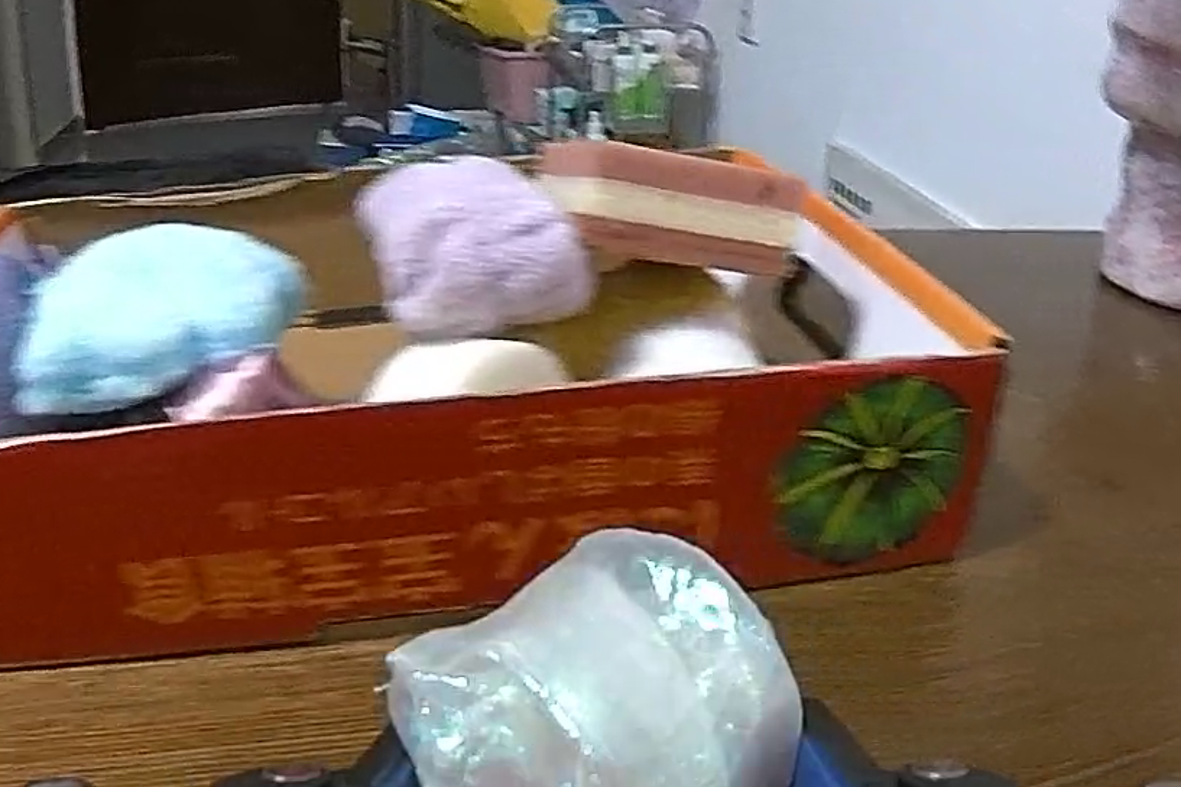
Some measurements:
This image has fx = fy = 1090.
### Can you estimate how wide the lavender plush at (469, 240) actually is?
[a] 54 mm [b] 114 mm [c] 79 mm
[a] 54 mm

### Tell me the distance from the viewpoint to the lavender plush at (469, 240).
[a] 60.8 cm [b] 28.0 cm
[b] 28.0 cm

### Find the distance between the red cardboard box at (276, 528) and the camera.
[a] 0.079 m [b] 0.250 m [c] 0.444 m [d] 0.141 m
[b] 0.250 m

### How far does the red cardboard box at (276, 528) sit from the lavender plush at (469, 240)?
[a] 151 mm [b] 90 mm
[b] 90 mm

